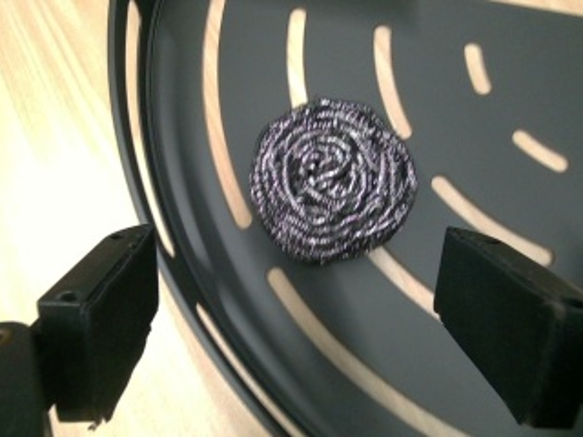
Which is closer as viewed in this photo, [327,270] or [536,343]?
[536,343]

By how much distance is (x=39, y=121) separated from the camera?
17.9 centimetres

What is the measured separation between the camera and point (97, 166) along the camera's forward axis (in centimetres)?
17.5

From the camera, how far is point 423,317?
16.2 centimetres

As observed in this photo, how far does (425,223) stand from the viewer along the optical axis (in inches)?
6.67

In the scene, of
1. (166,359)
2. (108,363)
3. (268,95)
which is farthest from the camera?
(268,95)

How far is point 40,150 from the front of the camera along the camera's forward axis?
17.6 cm

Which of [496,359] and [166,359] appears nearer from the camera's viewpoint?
[496,359]

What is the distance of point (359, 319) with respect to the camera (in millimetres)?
162

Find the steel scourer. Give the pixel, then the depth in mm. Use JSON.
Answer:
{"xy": [332, 179], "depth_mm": 132}

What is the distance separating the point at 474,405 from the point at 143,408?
130mm

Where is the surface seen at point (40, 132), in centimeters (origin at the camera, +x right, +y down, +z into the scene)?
(-11.9, -4.1, 17.8)

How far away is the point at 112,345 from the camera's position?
7.1 cm

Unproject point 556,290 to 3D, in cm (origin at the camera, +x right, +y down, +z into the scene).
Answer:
(4.5, 1.2, 7.1)

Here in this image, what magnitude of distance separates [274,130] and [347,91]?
0.184 ft

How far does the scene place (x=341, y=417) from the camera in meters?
0.15

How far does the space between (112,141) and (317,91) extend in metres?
0.10

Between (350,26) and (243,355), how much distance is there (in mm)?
154
